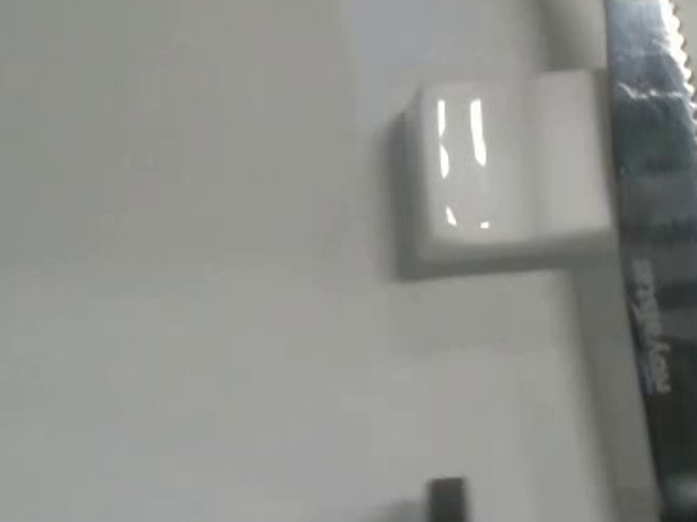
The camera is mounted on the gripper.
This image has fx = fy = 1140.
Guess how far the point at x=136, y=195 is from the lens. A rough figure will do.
0.22m

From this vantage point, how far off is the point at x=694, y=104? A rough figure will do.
0.20m

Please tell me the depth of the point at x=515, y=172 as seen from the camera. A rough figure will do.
0.20m

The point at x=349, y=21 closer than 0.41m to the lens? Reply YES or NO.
YES

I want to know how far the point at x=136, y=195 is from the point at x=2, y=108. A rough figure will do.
0.03m

